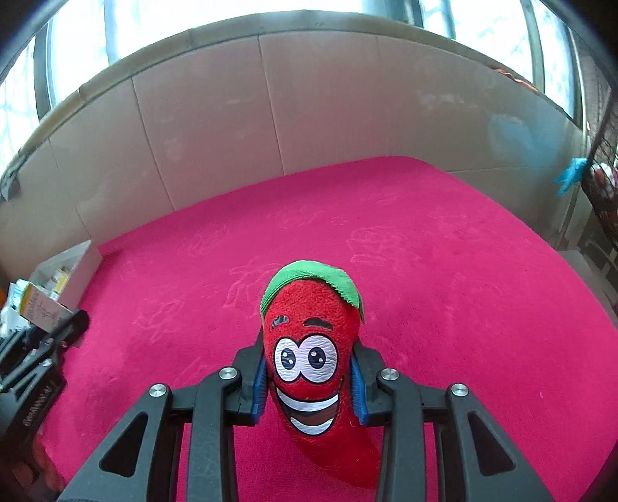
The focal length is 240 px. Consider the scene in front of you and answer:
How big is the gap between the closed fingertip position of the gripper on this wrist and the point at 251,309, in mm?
71

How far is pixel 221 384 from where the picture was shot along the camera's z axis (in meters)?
0.070

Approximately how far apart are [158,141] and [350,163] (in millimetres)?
322

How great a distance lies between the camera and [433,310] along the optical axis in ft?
0.511

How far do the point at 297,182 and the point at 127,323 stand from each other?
0.980 ft

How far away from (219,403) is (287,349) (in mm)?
32

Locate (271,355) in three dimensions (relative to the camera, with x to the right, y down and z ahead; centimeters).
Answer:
(-1.3, 3.4, 8.6)

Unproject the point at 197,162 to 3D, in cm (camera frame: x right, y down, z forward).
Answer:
(-16.8, -16.5, 32.2)

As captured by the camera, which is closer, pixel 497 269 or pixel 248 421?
pixel 248 421

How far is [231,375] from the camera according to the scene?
75mm

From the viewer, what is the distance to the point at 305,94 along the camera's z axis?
29.8 centimetres

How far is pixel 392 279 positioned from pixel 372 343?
0.061 metres

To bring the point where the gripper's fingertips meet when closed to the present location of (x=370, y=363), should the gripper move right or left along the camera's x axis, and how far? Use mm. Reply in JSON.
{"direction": "right", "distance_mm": 24}

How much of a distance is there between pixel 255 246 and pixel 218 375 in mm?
181

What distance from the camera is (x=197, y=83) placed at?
243mm

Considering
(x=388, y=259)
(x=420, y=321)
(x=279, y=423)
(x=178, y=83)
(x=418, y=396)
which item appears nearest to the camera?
(x=418, y=396)

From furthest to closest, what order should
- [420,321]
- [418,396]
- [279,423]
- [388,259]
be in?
[388,259], [420,321], [279,423], [418,396]

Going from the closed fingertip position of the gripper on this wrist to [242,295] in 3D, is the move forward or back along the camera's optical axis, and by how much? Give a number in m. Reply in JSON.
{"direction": "forward", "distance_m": 0.068}

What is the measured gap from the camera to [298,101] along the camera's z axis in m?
0.304

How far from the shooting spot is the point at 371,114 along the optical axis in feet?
1.118

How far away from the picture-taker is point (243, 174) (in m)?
0.357

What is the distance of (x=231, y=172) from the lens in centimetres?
34.9

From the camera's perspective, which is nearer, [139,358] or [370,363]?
[370,363]

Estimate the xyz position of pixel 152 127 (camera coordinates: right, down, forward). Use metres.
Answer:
(-0.231, -0.213, 0.260)

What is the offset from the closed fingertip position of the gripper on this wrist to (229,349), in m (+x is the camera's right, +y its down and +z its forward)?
(-0.056, 0.024, 0.031)

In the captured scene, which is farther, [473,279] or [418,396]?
[473,279]

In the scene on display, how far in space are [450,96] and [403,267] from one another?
0.448 m
